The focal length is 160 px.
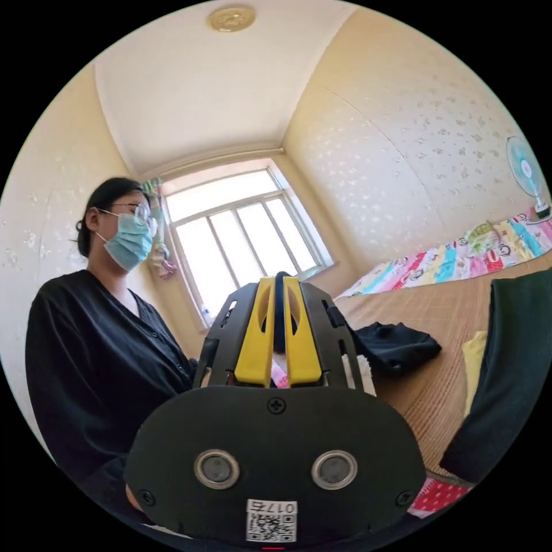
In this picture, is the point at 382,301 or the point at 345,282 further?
the point at 345,282

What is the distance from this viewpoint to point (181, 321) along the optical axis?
162.5 centimetres

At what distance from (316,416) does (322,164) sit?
2601 mm

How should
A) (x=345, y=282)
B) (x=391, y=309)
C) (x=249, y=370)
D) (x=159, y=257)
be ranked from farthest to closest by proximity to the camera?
(x=345, y=282) > (x=159, y=257) > (x=391, y=309) > (x=249, y=370)

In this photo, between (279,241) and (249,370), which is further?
(279,241)

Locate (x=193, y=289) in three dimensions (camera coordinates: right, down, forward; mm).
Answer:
(-990, 90, 1808)

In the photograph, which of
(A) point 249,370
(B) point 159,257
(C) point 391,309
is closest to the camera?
(A) point 249,370

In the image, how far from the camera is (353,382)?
0.055 meters

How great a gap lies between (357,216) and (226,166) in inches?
81.62

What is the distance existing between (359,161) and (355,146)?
7.51 inches

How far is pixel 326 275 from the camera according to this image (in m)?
2.114

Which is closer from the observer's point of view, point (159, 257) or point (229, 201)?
point (159, 257)

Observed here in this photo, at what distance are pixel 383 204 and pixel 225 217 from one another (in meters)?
2.058

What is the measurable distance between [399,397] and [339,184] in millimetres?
2316

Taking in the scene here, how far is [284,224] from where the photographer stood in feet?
7.840

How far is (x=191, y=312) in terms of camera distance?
1.678 metres

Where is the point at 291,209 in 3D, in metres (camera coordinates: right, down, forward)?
(0.261, -1.178, 2.442)

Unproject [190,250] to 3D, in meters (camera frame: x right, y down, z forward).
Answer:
(-1.102, -0.409, 1.897)

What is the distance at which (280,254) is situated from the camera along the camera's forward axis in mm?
2257

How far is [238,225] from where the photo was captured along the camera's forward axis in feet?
7.035

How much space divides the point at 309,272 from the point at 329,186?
1.296 metres

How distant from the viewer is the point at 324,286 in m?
2.078

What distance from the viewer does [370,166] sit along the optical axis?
4.379ft
